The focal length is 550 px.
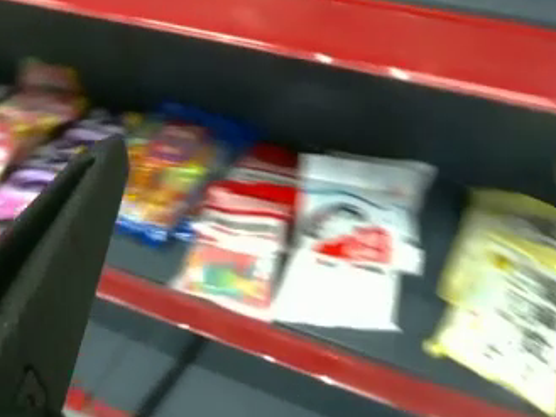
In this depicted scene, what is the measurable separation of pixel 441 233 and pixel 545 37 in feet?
1.530

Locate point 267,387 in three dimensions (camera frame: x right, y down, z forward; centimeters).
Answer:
(-1.5, 31.3, 99.2)

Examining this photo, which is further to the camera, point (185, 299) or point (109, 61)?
point (109, 61)

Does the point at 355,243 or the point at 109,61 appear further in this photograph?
the point at 109,61

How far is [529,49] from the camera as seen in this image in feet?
0.867

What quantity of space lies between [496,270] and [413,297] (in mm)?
98

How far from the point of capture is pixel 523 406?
56.2 cm

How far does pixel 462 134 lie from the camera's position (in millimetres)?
700

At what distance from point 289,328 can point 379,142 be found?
29.2cm

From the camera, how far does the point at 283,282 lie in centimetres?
65.5

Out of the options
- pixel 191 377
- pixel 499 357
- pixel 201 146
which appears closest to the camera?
pixel 499 357

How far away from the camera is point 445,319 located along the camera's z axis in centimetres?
62.2

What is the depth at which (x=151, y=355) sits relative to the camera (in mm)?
1045

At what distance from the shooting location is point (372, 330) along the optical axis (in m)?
0.621

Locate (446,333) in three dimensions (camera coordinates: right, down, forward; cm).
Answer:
(18.2, 13.3, 59.4)

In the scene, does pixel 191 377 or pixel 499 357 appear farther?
pixel 191 377

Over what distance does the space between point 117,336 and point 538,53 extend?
97.0 centimetres

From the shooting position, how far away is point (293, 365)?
64.4 centimetres

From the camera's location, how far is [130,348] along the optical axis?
1.058 meters

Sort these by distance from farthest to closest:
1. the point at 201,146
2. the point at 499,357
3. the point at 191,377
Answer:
the point at 191,377 > the point at 201,146 > the point at 499,357

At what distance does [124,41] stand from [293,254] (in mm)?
427

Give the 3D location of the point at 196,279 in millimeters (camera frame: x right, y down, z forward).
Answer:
(-93, 83, 662)

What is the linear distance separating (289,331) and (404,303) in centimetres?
13.6
